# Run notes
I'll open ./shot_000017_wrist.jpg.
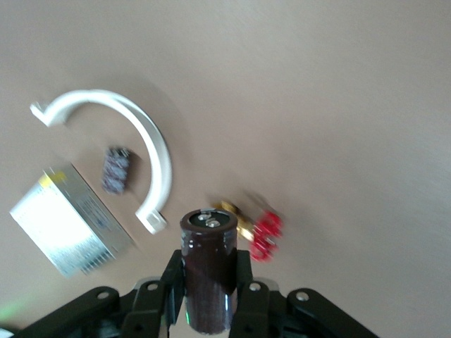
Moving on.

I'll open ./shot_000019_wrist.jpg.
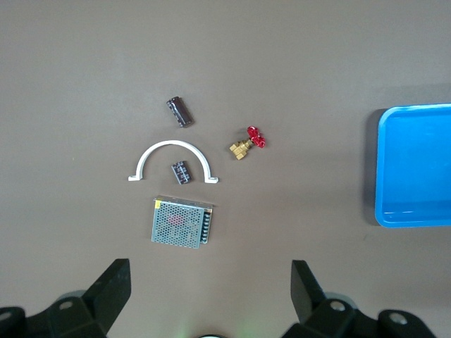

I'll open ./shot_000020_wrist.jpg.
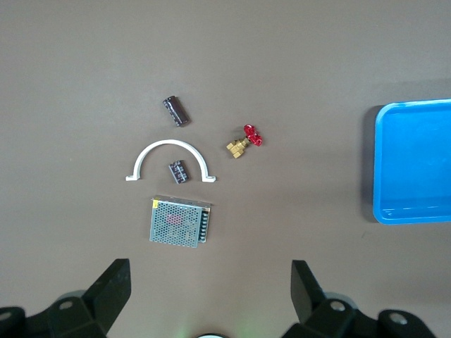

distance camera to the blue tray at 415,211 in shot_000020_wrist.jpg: 61 cm
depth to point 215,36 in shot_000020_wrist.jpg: 57 cm
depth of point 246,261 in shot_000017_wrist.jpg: 15 cm
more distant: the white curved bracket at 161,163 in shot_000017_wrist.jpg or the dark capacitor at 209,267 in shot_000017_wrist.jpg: The white curved bracket
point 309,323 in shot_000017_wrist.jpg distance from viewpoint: 10 cm
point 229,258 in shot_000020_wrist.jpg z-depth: 66 cm
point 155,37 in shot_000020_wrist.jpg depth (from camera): 57 cm
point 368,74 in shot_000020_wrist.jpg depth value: 57 cm
